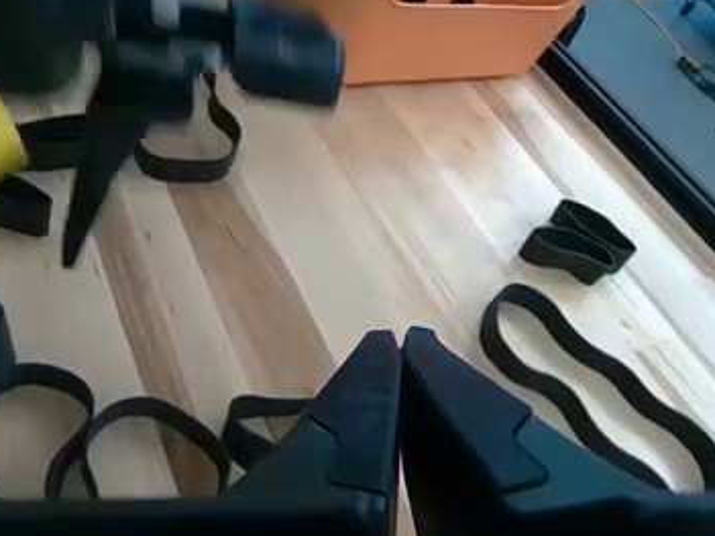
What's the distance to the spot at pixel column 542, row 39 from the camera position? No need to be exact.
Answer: Its depth is about 51 centimetres.
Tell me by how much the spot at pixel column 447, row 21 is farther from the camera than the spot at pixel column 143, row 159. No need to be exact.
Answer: About 9 centimetres further away.
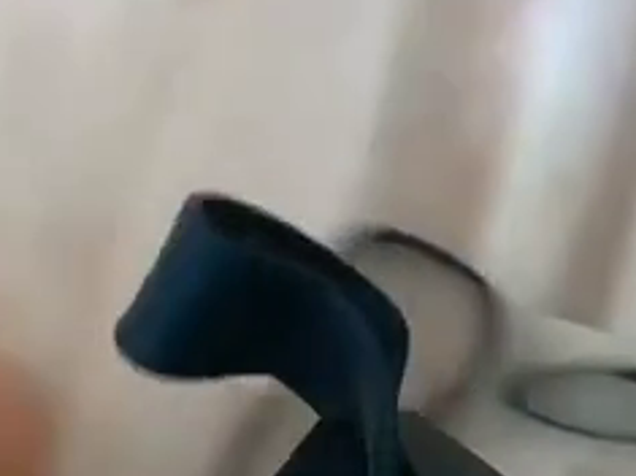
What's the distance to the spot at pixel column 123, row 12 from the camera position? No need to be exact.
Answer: Its depth is about 28 centimetres.
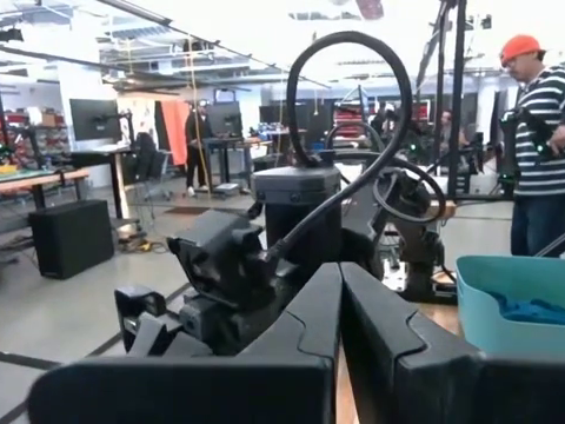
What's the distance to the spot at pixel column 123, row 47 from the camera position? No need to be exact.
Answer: Its depth is about 530 centimetres.
